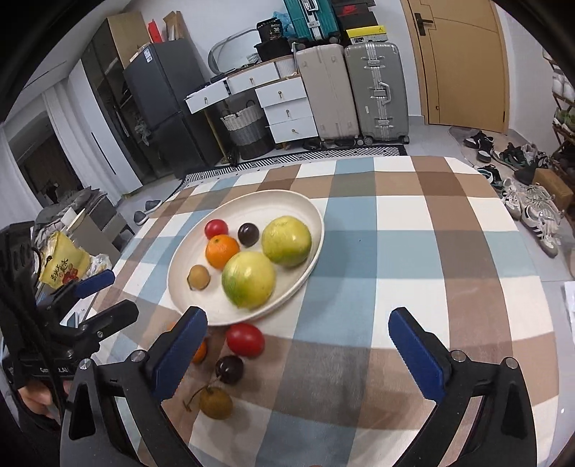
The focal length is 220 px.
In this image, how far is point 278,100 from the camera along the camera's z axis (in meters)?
1.323

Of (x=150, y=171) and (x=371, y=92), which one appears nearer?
(x=371, y=92)

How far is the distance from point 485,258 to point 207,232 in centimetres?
32.8

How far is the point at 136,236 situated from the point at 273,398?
481mm

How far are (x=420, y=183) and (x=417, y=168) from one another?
47 millimetres

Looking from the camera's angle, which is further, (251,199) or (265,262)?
(251,199)

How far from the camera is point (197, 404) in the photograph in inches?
5.77

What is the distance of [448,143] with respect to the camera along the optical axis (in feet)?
4.110

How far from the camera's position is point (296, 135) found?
1547 mm

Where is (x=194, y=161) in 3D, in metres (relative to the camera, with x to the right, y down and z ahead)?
(-1.037, -0.875, 1.910)

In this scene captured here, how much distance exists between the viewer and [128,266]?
13.49 inches

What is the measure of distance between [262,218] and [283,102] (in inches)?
57.40

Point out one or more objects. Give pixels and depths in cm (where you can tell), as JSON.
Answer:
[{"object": "white plate", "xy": [309, 212], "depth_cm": 25.3}, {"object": "brown stemmed fruit", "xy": [216, 401], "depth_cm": 12.7}, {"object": "dark plum", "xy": [229, 369], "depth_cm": 14.6}, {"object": "red tomato", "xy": [245, 340], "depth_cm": 15.7}, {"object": "yellow bag", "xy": [63, 264]}]

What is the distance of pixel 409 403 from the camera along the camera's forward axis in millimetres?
113

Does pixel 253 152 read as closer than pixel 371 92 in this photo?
No

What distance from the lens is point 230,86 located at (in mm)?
1265

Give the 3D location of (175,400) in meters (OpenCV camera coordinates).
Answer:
(-0.119, 0.148, 0.151)

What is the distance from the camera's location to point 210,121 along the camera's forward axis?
1637 millimetres
